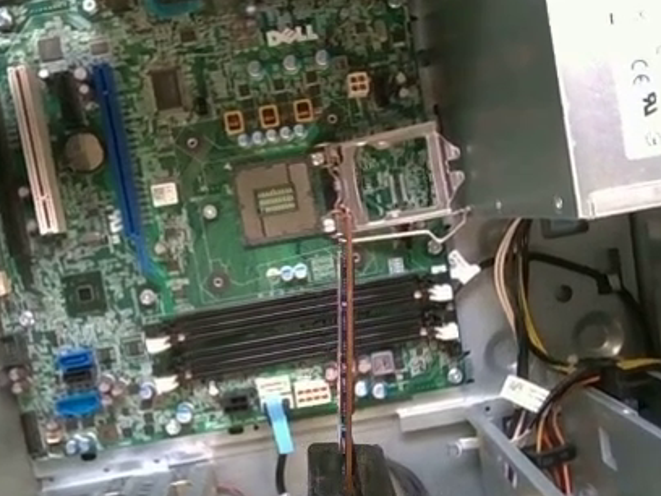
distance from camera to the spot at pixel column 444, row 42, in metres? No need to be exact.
0.32 m.

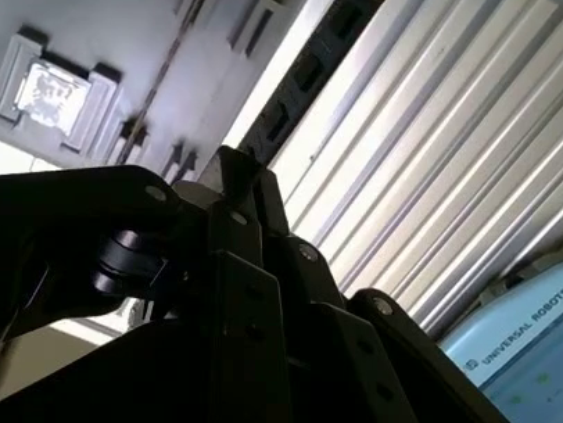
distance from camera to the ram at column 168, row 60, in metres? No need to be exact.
0.32 m.

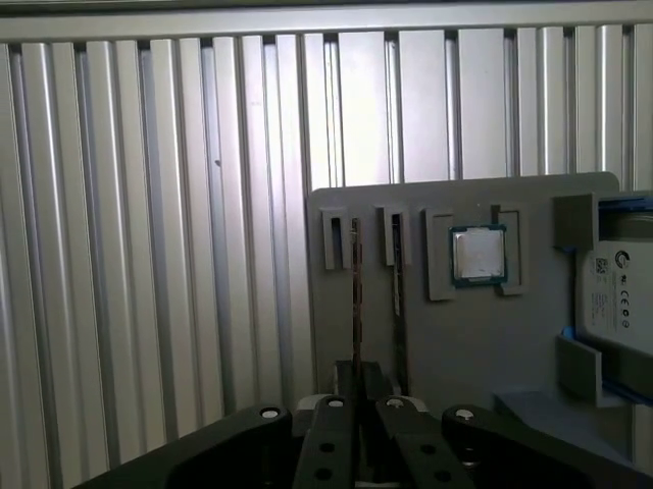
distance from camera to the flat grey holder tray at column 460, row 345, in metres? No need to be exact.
0.26 m.

